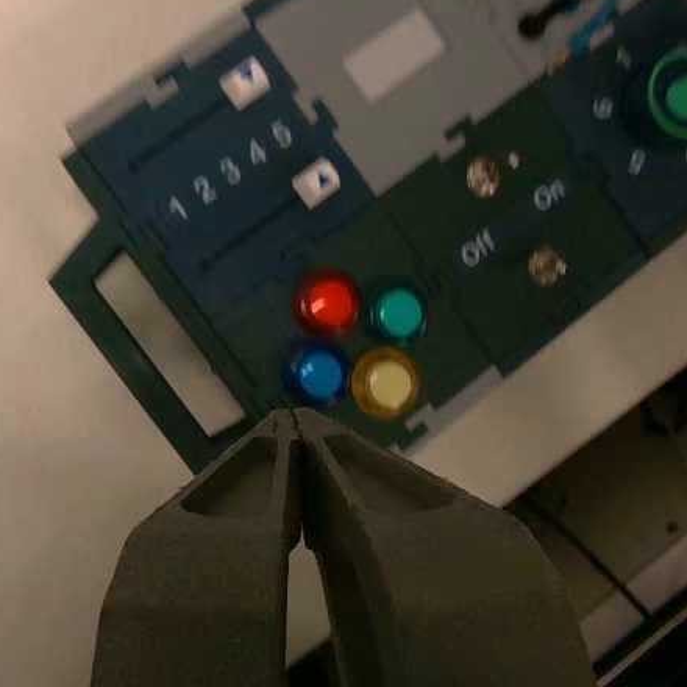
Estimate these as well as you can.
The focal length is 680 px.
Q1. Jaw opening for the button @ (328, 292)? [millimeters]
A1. Approximately 29 mm.

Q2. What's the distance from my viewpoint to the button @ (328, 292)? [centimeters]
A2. Approximately 31 cm.

